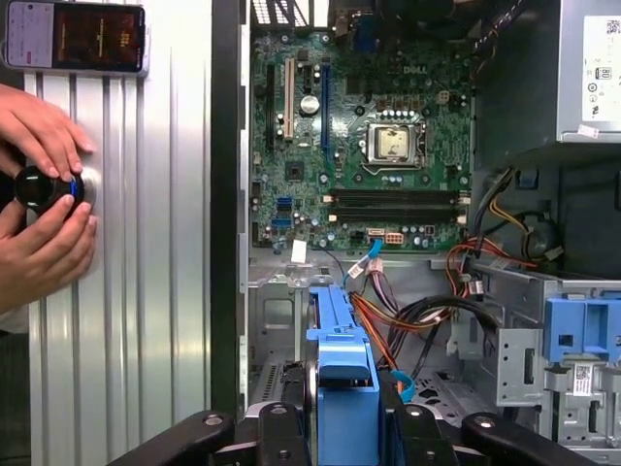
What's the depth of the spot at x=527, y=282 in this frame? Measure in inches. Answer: Approximately 11.9 in.
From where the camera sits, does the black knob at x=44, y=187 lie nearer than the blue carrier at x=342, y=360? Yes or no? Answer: no
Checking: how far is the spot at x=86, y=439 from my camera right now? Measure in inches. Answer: Estimated at 18.1 in.
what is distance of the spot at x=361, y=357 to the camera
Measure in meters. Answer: Somewhere near 0.135 m.
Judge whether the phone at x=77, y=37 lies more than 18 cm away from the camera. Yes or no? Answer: yes
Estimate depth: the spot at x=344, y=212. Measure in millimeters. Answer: 426 mm.
